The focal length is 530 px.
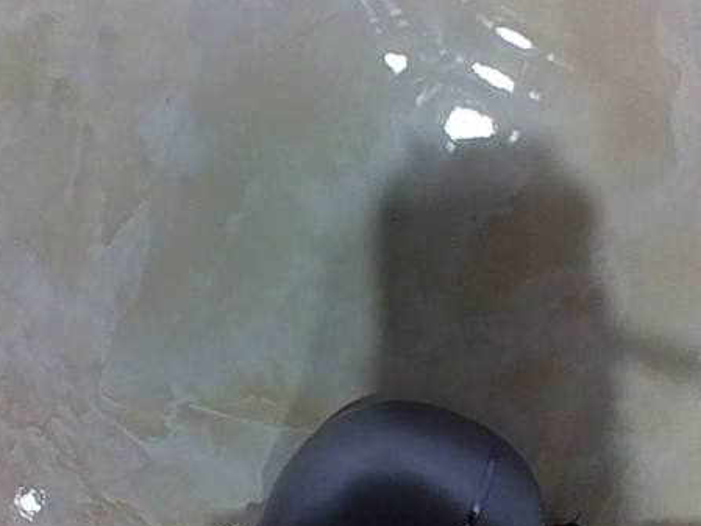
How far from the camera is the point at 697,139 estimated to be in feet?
0.250

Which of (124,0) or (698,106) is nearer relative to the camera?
(698,106)

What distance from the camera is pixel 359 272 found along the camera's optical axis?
0.092 metres

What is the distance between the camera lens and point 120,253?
104 millimetres

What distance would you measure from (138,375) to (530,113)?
3.65 inches

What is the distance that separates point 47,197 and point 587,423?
0.121 m

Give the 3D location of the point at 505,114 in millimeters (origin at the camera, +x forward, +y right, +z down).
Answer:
(84, 25, -25)

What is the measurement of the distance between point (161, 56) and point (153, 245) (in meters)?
0.038

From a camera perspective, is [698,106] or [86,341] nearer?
[698,106]

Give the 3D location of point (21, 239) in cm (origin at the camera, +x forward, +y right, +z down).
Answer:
(11.0, -7.9, -0.6)

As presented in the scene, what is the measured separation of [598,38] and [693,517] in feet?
0.309

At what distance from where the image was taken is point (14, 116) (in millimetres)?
107

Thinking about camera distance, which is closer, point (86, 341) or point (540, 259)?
point (540, 259)

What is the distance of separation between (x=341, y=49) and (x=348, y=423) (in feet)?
0.214

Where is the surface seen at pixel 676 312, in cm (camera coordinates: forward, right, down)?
(8.0, 5.7, 0.8)

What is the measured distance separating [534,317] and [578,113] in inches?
1.40

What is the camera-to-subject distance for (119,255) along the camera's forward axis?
4.08 inches

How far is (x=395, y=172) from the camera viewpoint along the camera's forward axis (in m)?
0.089

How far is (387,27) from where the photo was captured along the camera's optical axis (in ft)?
0.283

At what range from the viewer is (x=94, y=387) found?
0.110 m

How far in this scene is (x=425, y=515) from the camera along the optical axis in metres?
0.080
